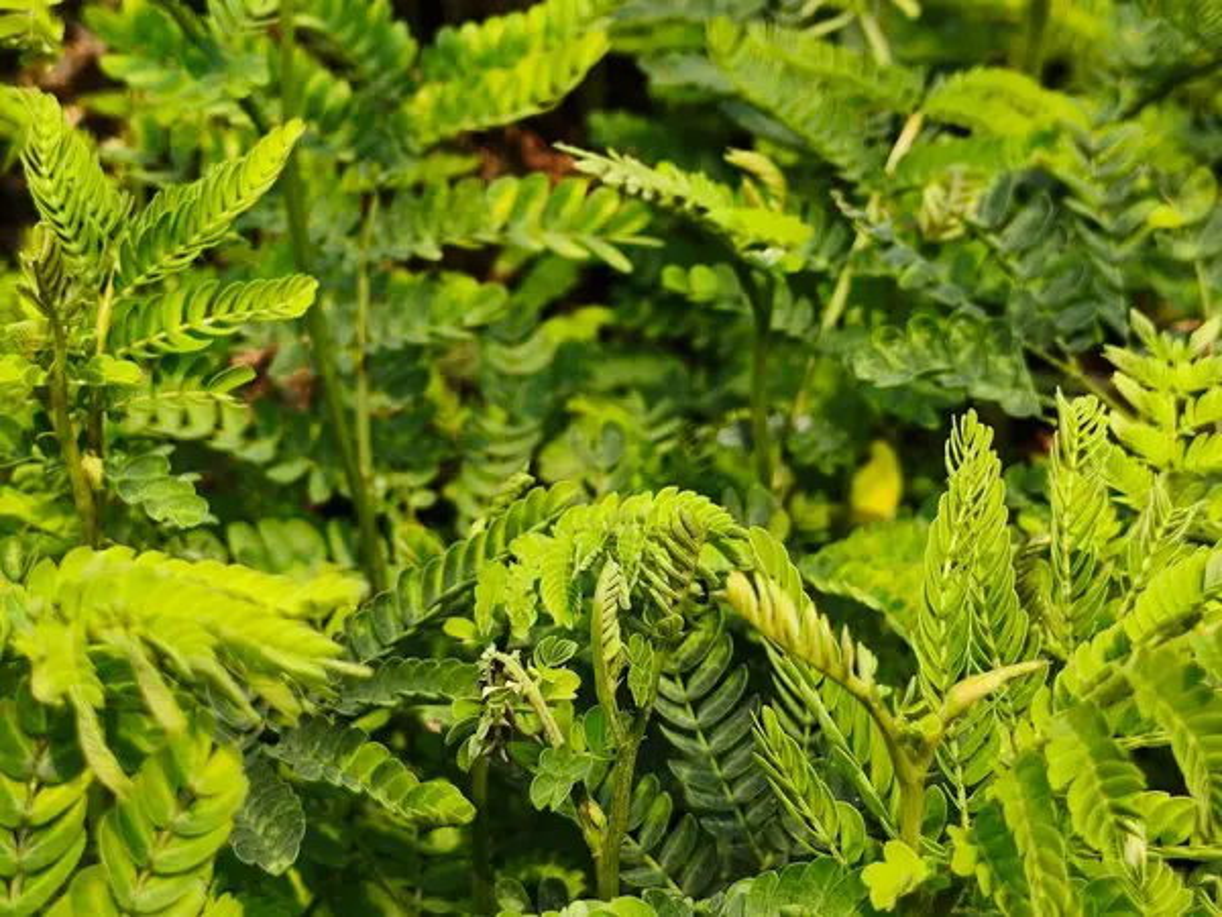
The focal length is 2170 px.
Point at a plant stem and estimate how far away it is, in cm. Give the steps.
Pixel: (363, 349)
Edge pixels: (367, 490), (373, 194)
Apparent size = sqrt((373 - 367)^2 + (490 - 194)^2) = 296 px
True size: about 7.7 cm
Depth = focal length * true size / apparent size = 2170 * 7.7 / 296 = 56.4 cm
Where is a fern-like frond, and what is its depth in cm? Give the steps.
Pixel: (174, 634)
Edge pixels: (15, 634), (357, 667)
Apparent size = sqrt((357 - 15)^2 + (667 - 634)^2) = 344 px
True size: about 6.1 cm
Depth = focal length * true size / apparent size = 2170 * 6.1 / 344 = 38.5 cm
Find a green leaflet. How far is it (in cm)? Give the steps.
Pixel: (369, 773)
Edge pixels: (286, 736), (471, 818)
Apparent size = sqrt((471 - 286)^2 + (818 - 736)^2) = 202 px
True size: about 4.1 cm
Depth = focal length * true size / apparent size = 2170 * 4.1 / 202 = 44.0 cm
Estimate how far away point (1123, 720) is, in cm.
39.8
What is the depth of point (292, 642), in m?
0.383
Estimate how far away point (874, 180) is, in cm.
60.6
